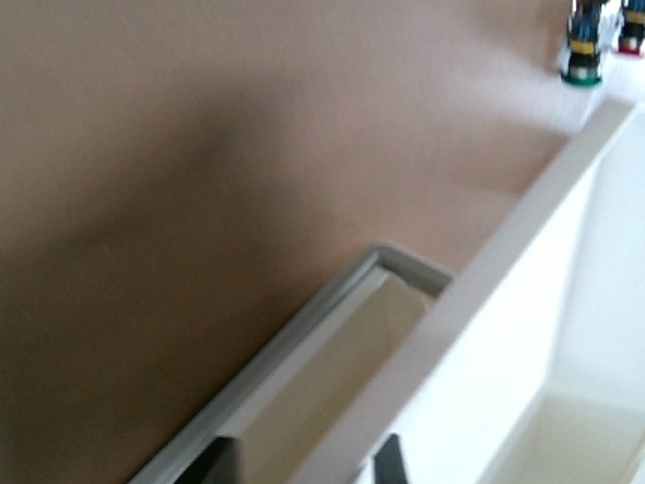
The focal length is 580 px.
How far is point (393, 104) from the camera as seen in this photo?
36.6cm

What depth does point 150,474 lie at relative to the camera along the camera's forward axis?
33.0 cm

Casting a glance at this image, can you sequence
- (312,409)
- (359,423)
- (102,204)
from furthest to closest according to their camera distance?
(312,409)
(102,204)
(359,423)

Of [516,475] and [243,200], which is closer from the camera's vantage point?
[243,200]

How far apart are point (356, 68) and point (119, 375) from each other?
205 millimetres

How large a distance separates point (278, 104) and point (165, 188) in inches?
2.82

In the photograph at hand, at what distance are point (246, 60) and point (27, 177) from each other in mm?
106

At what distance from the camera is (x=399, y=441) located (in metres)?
0.152

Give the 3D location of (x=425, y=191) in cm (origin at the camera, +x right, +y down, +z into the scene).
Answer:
(8.0, -4.0, 45.3)

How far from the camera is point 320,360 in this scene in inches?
14.52

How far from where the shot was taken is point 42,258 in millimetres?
232

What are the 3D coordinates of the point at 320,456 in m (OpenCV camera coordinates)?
(-0.001, 0.055, 0.148)

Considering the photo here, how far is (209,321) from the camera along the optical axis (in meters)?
0.325

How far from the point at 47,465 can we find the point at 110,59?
19.6 centimetres

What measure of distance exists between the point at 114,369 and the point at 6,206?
108 millimetres

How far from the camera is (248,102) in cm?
27.5

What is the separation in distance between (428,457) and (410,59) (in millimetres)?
232

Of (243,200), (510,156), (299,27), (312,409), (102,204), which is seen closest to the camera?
(102,204)

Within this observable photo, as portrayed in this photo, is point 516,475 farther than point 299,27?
Yes

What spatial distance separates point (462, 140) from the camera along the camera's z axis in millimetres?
465

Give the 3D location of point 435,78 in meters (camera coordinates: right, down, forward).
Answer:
(0.076, -0.110, 0.390)

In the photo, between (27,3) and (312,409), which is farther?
(312,409)

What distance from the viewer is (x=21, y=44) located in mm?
191
